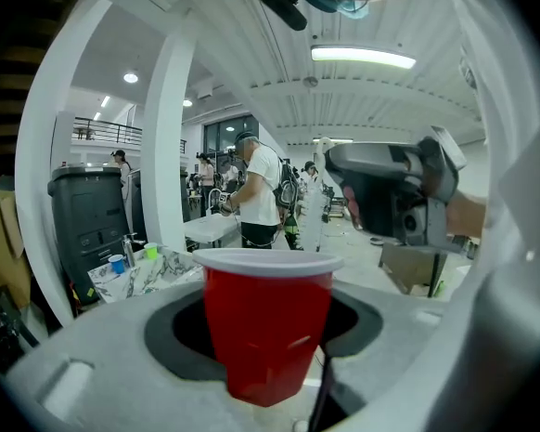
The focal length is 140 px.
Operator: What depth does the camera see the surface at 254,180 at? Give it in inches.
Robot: 36.8 inches
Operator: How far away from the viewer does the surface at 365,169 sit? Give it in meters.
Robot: 0.117 meters
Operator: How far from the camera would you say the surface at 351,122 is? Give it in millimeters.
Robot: 2830 millimeters
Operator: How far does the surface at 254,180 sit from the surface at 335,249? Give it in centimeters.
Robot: 230.6 centimeters
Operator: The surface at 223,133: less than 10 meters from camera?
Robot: yep
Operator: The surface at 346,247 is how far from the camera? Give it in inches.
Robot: 102.4 inches
